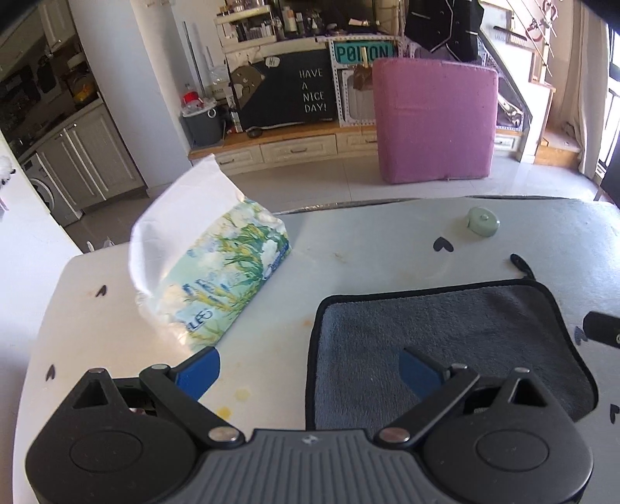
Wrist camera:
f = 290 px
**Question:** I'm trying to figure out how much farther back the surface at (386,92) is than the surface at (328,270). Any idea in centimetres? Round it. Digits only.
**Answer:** 85

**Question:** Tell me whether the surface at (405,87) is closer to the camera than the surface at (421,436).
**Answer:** no

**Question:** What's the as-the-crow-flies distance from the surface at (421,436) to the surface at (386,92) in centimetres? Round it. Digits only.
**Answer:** 156

